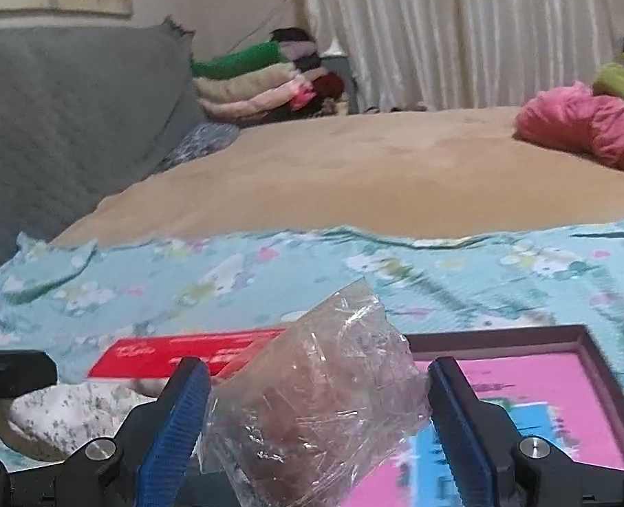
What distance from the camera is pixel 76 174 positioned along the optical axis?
3.371ft

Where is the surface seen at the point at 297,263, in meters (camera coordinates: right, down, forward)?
(-0.020, 0.014, 0.601)

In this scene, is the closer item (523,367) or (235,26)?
(523,367)

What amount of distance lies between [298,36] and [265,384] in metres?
2.873

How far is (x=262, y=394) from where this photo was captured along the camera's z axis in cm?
10.3

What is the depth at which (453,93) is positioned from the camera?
8.602 ft

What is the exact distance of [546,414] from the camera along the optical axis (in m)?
0.281

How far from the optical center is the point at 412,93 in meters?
2.667

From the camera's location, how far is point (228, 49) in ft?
8.660

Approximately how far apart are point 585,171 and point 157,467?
0.969 meters

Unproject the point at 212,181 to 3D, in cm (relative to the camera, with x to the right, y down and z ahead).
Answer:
(-25.4, -18.2, 105.4)

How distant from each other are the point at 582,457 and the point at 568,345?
0.401 feet

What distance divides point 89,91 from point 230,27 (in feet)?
5.907

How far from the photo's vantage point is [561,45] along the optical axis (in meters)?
2.360

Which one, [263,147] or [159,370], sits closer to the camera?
[159,370]

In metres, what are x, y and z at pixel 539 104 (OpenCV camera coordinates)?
(0.614, -0.405, 0.987)

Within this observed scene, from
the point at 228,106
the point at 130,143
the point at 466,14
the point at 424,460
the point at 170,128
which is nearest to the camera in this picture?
the point at 424,460

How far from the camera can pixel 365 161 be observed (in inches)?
41.42

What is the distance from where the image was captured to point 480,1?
2.315 metres

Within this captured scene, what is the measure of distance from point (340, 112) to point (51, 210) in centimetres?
172.4

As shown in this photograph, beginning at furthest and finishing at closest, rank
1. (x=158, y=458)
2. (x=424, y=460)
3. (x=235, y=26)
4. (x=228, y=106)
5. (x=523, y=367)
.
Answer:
(x=235, y=26), (x=228, y=106), (x=523, y=367), (x=424, y=460), (x=158, y=458)

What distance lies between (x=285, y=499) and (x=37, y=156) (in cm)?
109.3

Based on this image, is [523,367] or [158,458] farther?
[523,367]
